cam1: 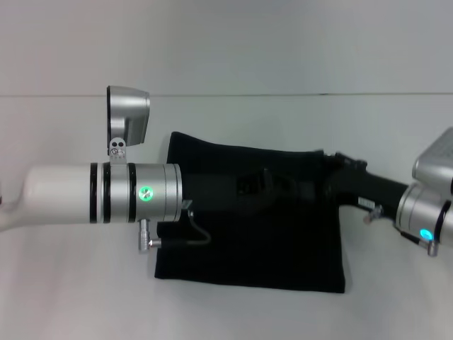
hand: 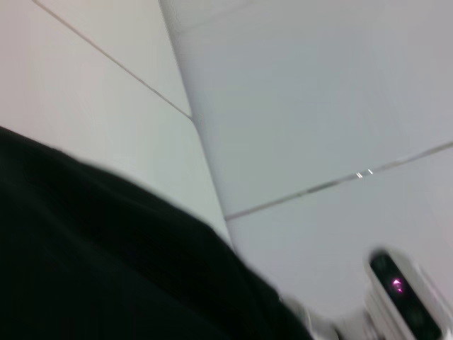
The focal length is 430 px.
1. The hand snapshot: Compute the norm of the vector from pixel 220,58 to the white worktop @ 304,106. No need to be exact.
~176 mm
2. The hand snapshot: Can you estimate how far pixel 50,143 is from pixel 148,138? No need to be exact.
About 204 mm apart.
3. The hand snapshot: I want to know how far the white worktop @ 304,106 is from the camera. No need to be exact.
730 mm.
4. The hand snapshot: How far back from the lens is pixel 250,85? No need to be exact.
Pixel 250,85 sits about 756 mm away.
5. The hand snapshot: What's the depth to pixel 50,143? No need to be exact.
That's 326 mm.
